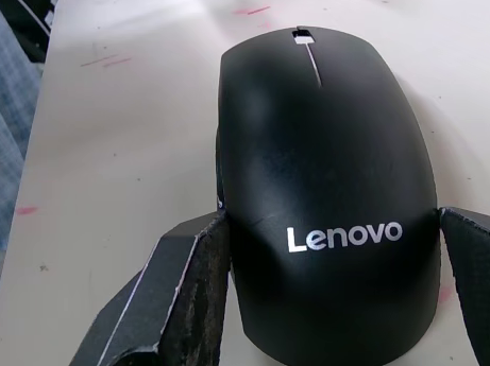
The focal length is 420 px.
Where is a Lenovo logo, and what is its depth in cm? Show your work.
Pixel: (335, 237)
Edges: (287, 240), (402, 234)
Apparent size = sqrt((402 - 287)^2 + (240 - 234)^2) = 115 px
True size: about 2.5 cm
Distance = focal length * true size / apparent size = 420 * 2.5 / 115 = 9.1 cm
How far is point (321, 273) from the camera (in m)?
0.089
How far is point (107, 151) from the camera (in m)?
0.180
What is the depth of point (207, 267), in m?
0.078
